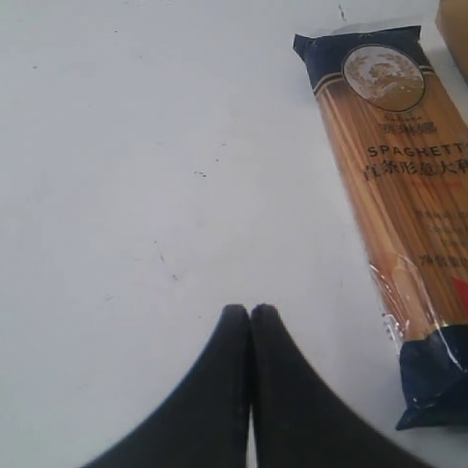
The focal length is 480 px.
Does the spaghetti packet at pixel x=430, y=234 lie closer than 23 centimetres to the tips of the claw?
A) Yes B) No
A)
